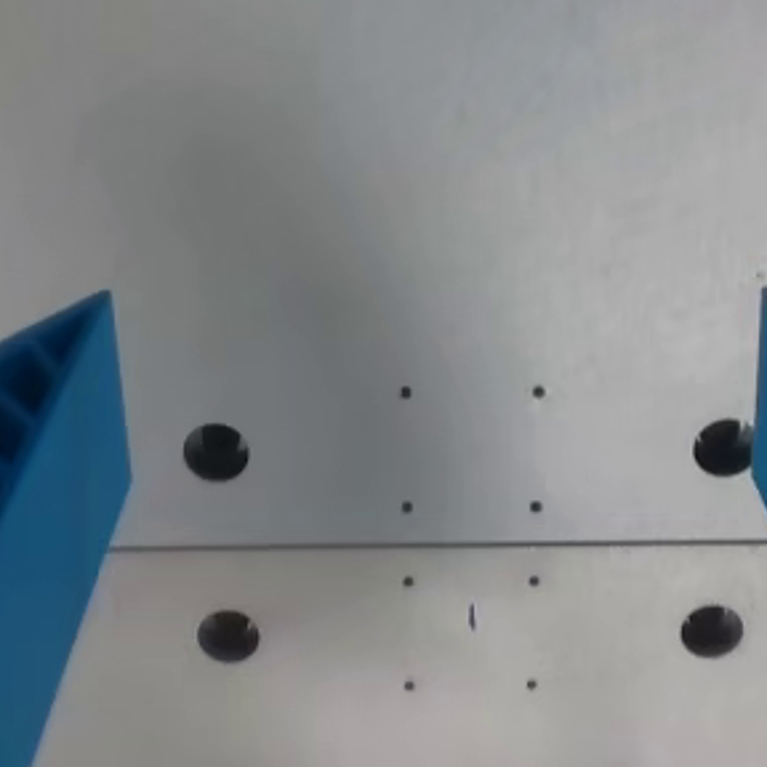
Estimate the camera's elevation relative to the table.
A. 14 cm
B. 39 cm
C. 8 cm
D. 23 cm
B. 39 cm
